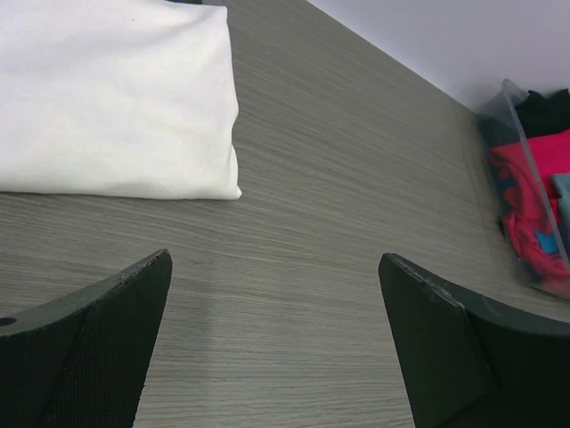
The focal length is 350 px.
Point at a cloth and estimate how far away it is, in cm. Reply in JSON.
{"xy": [543, 116], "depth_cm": 72.1}
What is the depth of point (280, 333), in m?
0.30
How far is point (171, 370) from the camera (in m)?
0.24
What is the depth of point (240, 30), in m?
0.42
